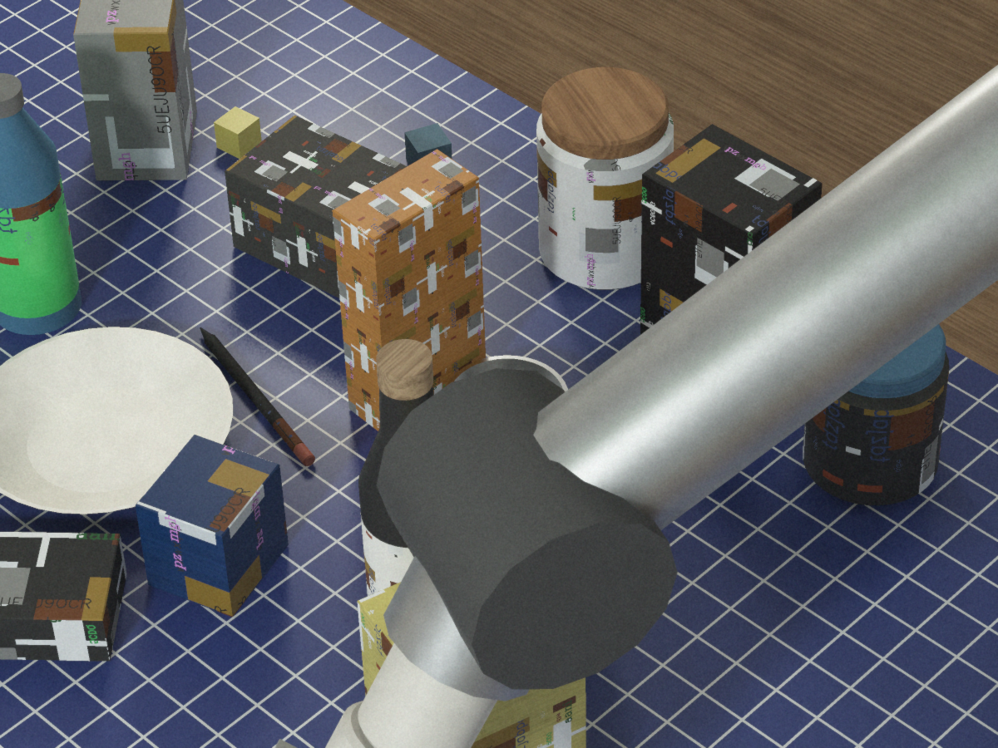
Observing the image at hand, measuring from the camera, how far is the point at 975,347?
287.1 centimetres

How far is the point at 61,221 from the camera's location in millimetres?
1846

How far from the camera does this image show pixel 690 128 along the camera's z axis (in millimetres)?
3141

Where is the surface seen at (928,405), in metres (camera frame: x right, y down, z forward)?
(0.256, 0.019, 1.699)

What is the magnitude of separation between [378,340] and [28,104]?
45.2 cm

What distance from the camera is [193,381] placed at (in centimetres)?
182.7

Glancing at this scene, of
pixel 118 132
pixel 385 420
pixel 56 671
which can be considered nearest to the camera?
pixel 385 420

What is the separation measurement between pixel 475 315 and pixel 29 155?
299mm

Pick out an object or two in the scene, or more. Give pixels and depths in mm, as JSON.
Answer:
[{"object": "jar", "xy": [598, 173], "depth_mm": 1828}, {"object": "box", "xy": [136, 87], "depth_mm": 1945}]

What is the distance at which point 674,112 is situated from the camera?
10.375 feet

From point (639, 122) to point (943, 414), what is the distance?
277 millimetres

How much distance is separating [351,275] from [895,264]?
56.5 cm

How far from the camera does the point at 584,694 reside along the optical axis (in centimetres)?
153.6

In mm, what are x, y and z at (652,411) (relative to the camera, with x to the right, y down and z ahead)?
(67, 17, 1252)

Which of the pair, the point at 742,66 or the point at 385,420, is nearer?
the point at 385,420

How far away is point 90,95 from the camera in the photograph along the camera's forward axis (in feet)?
6.397

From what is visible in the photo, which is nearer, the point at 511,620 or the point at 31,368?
the point at 511,620

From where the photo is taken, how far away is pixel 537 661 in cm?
127.5
